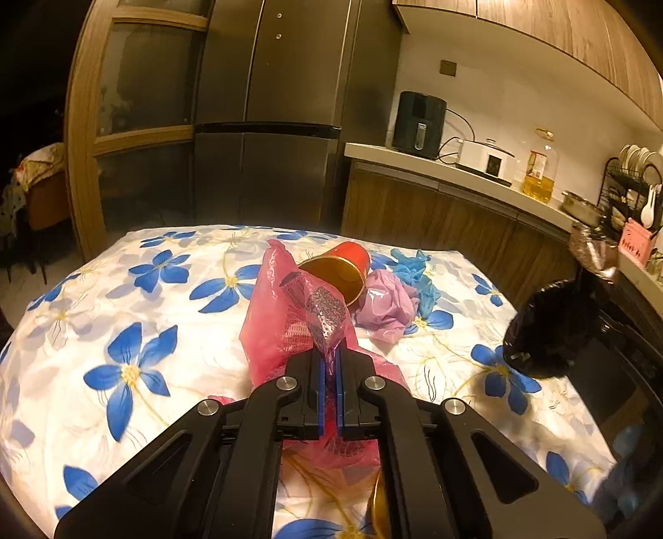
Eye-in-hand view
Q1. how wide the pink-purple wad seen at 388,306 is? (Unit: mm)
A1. 56 mm.

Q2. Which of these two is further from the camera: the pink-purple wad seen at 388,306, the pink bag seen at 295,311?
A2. The pink-purple wad.

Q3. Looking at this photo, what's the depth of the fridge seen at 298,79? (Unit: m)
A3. 0.653 m.

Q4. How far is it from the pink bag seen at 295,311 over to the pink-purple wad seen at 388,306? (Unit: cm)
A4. 14.6 cm.

